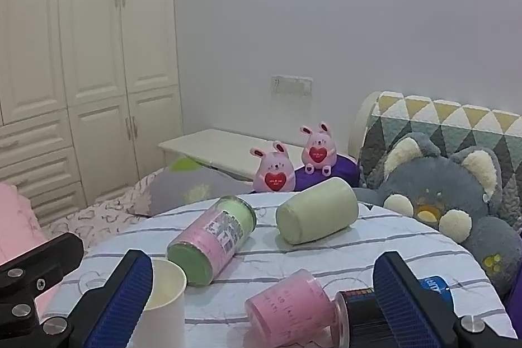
Q1. Once the image is turned upside down by a half-turn rotation, is the green cup located at 318,211 on the right or left of the white cup located at 161,312?
A1. Left.

Q2. If your eyes travel down the frame, which of the pink cup located at 290,312 or the green cup located at 318,211 is the final one they meet?
A2. The pink cup.

Q3. If this were one lens of a stereo pair, which would show the larger disparity between left and right images: the white cup located at 161,312 or the green cup located at 318,211?
A3. The white cup.

Q4. If the image is given a quarter turn clockwise, would the pink cup located at 290,312 end up below or above the white cup located at 161,312?
A4. Below.

Q5. If they were matching objects, which would take up more pixels in this wrist-camera shot, the white cup located at 161,312 or the green cup located at 318,211?
A5. The white cup.

